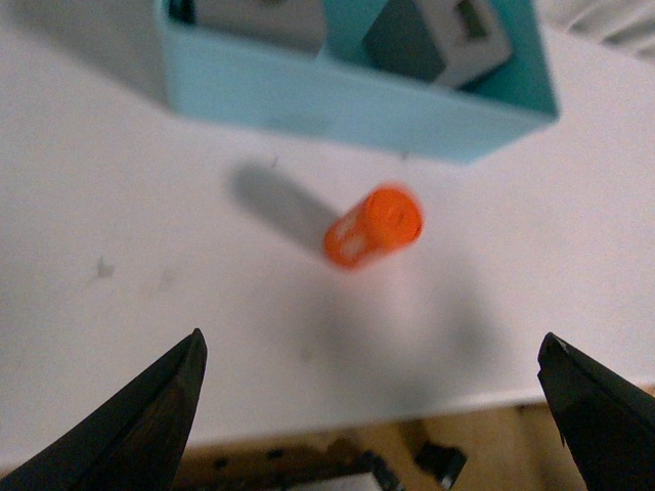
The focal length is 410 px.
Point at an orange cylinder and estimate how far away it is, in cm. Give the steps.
Position in the image: (385, 222)
Edge pixels: (354, 207), (391, 251)
Span in the image = sqrt((391 - 354)^2 + (251 - 207)^2) = 57 px
True span ≈ 4.1 cm
Depth = focal length * true span / span in the image = 410 * 4.1 / 57 = 29.5 cm
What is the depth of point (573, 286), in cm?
45.6
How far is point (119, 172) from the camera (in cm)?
30.0
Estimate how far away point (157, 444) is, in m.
0.077
